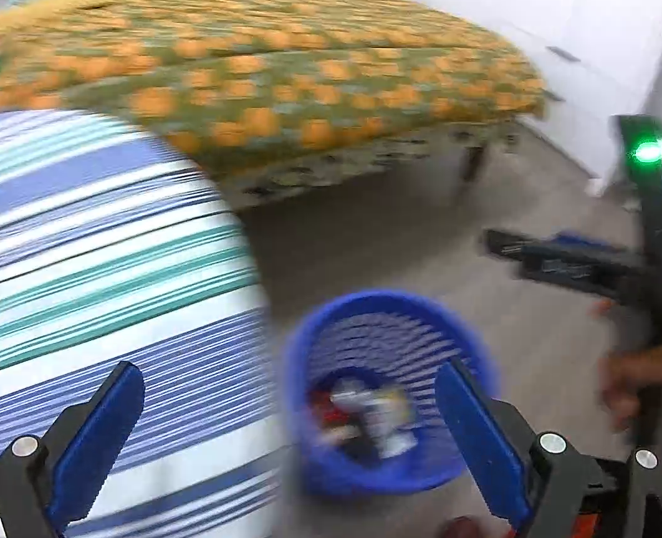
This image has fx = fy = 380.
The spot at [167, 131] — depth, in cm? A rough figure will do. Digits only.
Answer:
43
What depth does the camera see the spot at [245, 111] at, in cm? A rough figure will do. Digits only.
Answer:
48
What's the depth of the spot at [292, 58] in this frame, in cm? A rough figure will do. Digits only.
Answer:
53
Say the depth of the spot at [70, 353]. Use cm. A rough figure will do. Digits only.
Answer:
15
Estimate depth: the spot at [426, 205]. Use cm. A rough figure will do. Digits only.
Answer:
108
